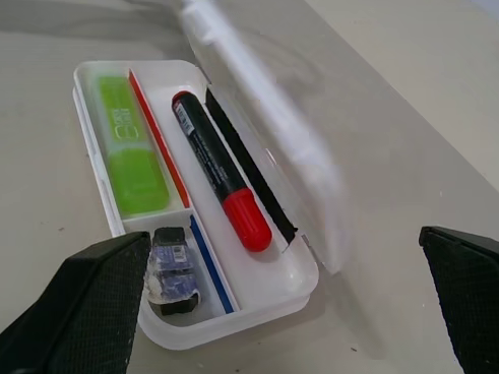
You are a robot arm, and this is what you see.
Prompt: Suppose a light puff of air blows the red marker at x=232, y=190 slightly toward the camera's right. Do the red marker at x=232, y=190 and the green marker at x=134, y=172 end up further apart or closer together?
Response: further apart

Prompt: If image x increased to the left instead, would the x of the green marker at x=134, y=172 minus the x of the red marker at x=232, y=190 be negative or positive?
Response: positive

